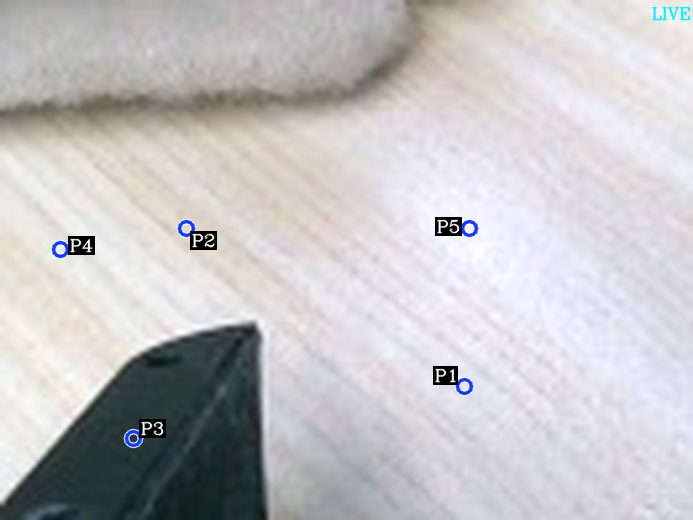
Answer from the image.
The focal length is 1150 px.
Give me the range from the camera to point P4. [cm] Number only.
12.8
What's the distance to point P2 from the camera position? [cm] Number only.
12.7
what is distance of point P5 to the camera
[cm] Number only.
12.4
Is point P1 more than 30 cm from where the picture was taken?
no
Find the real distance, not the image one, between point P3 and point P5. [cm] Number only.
5.9
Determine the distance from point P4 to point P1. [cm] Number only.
4.6
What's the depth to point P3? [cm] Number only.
7.3
